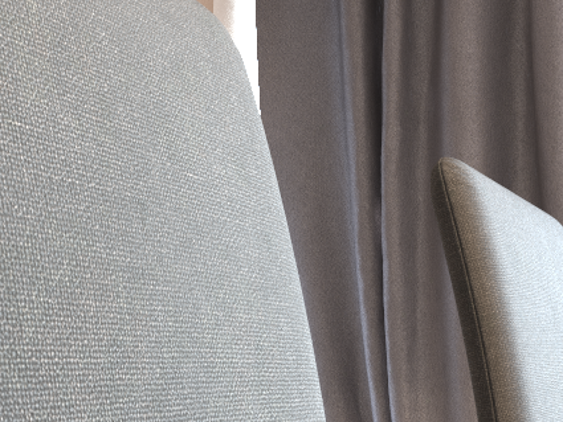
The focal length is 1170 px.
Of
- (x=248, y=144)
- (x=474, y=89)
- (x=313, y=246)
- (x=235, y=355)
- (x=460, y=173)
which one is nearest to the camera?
(x=235, y=355)

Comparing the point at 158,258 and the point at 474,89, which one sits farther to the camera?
the point at 474,89

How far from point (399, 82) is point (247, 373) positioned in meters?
2.84

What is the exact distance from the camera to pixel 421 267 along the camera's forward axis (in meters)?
3.15

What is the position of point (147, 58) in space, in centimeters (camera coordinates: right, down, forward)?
(-5, -6, 44)

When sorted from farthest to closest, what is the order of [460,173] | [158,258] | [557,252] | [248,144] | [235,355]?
[557,252]
[460,173]
[248,144]
[235,355]
[158,258]

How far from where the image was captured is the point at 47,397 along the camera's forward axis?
33 centimetres

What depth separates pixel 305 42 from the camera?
3.47 meters

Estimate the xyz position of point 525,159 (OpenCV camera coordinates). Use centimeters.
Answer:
(66, -14, 313)

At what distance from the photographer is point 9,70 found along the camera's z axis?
0.36m

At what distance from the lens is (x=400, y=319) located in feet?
10.1

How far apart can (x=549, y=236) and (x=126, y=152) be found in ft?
2.28

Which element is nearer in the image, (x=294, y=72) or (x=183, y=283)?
(x=183, y=283)

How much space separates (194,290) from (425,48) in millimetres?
2944

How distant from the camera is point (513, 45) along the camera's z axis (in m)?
3.20

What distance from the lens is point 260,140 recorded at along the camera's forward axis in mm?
516

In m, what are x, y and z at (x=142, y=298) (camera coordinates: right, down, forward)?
(-0.04, 0.03, 0.39)

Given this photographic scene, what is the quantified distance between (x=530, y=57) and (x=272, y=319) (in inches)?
111

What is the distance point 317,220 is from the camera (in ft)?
11.1

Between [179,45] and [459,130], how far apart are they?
267 centimetres

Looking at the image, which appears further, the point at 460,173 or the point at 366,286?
the point at 366,286

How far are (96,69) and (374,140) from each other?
290cm

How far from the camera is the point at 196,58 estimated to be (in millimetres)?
481
